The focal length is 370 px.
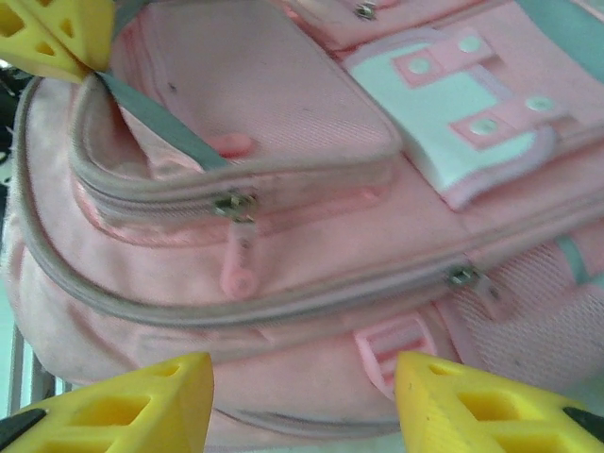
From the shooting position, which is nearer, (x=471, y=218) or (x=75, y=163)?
(x=75, y=163)

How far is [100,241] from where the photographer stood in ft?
0.481

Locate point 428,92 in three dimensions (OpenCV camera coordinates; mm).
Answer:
(71, -77, 207)

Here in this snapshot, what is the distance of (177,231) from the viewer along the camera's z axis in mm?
143

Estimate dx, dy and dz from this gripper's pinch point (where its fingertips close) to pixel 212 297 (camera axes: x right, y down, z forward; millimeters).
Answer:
(-35, -9, 50)

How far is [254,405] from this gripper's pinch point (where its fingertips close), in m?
0.081

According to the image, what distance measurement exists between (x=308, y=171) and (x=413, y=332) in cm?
8.1

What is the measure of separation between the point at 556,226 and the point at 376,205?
0.083m

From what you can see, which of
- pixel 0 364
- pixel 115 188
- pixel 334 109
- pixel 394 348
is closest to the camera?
pixel 115 188

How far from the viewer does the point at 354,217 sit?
0.163m

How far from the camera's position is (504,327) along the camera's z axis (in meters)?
0.161

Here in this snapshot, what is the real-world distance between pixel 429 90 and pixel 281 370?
168mm

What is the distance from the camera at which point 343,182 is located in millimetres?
158

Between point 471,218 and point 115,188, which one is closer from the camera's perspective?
point 115,188

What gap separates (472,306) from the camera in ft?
0.532

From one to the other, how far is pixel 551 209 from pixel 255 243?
0.450ft

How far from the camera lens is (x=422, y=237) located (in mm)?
162

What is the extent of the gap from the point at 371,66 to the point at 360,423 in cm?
19.5

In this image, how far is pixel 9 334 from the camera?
0.302m

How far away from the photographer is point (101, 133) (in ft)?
0.473

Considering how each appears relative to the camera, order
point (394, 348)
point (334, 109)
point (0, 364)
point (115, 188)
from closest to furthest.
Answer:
point (115, 188) → point (394, 348) → point (334, 109) → point (0, 364)

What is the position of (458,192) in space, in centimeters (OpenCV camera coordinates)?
(7.2, -1.8, 17.1)

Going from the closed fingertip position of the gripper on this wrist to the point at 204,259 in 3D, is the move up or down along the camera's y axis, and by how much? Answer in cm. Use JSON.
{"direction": "up", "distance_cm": 2.4}

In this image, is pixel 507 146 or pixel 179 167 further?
pixel 507 146

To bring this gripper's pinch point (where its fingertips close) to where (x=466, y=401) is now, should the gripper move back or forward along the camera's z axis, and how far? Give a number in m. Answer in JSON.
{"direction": "back", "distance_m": 0.023}

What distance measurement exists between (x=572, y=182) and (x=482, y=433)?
0.539ft

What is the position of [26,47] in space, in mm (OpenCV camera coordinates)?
(-107, -71, 142)
